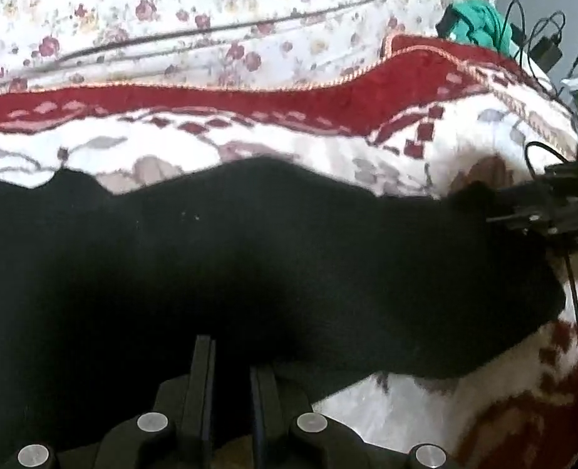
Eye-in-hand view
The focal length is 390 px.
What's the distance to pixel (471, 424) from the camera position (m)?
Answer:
Approx. 0.185 m.
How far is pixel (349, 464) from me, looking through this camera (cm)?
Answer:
Approx. 6.5 cm.
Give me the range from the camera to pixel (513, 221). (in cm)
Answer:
Approx. 26.7 cm.
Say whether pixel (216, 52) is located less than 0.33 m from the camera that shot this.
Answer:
No.
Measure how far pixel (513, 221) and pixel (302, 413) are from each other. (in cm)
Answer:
Approx. 25.8 cm.
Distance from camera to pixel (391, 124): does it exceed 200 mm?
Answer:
Yes.
